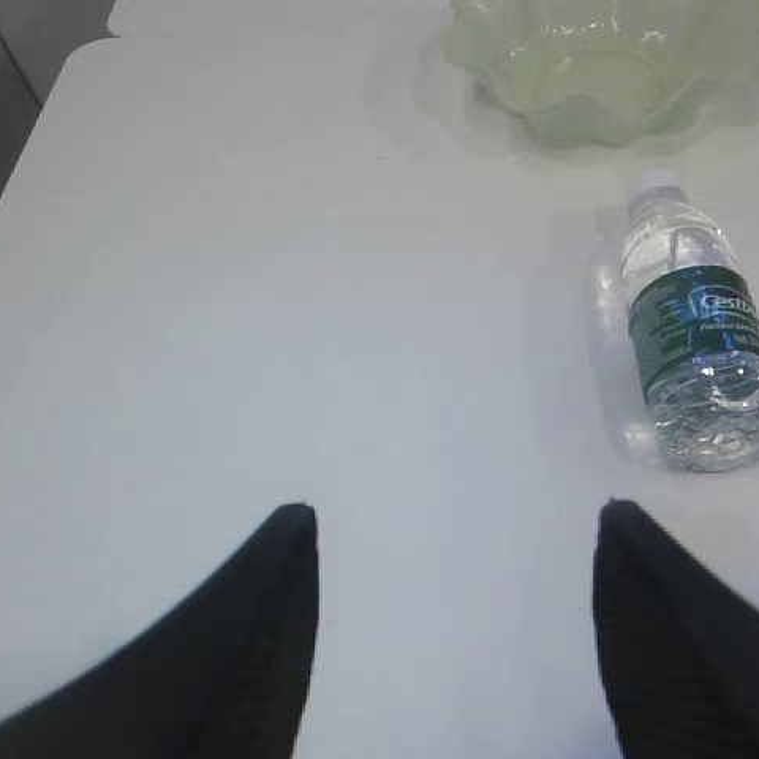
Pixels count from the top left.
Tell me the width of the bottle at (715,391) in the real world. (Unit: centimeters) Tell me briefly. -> 5.6 centimeters or so.
